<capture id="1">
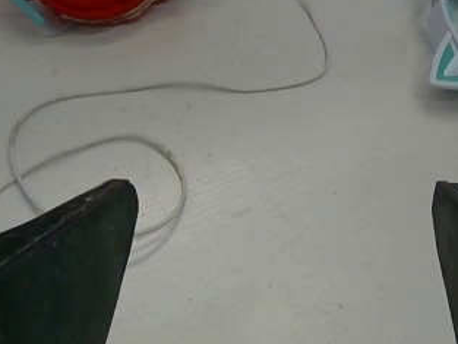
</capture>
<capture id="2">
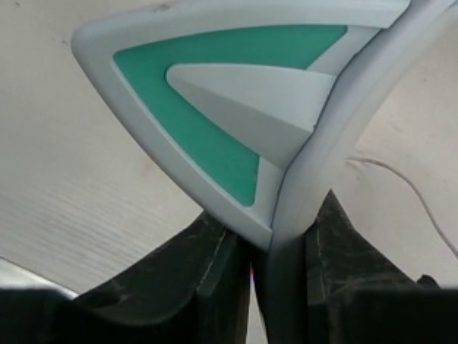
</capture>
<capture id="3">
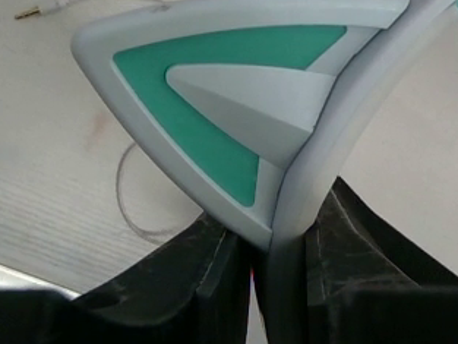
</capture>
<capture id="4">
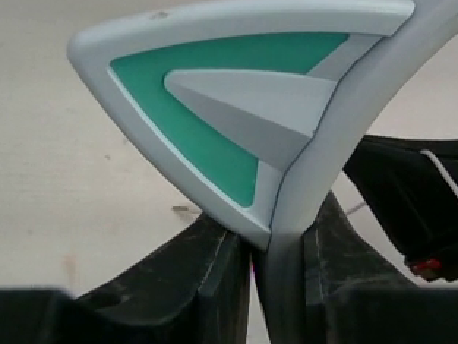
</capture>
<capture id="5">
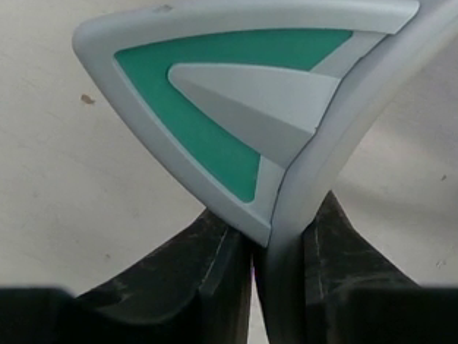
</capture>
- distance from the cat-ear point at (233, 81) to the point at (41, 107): 8.9 inches
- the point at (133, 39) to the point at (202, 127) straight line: 0.7 inches
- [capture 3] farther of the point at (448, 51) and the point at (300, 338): the point at (448, 51)
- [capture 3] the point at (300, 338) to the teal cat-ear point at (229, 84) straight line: 2.2 inches
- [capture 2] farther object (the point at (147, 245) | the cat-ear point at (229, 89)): the point at (147, 245)
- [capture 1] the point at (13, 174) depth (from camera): 13.5 inches
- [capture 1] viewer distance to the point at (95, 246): 5.2 inches
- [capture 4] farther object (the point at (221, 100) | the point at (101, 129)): the point at (101, 129)
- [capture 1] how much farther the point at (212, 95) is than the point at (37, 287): 11.2 inches
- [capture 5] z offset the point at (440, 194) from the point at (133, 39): 8.1 inches
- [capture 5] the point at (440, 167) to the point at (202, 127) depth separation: 7.7 inches
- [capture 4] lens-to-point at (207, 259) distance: 3.7 inches
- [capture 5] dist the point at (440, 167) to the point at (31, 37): 8.6 inches
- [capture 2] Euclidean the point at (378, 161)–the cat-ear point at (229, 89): 13.8 inches
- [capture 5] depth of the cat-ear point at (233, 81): 3.6 inches
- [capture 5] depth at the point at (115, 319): 1.8 inches
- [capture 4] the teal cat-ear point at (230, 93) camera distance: 3.7 inches
